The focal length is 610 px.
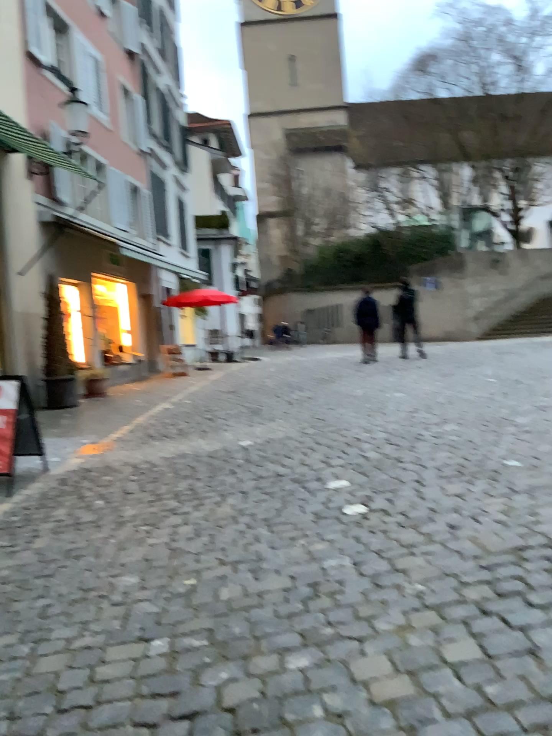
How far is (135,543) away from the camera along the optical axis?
12.1 feet

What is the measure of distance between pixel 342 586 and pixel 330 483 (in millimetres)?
1539

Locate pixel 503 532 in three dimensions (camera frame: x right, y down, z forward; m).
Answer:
(1.17, 0.88, 3.11)

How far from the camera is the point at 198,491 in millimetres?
4531

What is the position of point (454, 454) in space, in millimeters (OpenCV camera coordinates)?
(1343, 706, 4555)

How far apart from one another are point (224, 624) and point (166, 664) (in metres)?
0.32

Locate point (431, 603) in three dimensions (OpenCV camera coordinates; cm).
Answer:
(65, 101, 253)

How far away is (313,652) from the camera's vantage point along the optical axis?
7.54 feet

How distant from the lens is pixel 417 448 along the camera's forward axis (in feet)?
16.0

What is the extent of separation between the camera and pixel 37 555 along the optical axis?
3684mm

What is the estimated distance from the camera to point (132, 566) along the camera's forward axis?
11.0 ft

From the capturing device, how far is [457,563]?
2.85m

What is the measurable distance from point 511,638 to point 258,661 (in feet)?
3.07

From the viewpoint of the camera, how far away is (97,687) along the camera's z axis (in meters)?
2.29

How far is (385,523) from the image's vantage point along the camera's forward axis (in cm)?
344
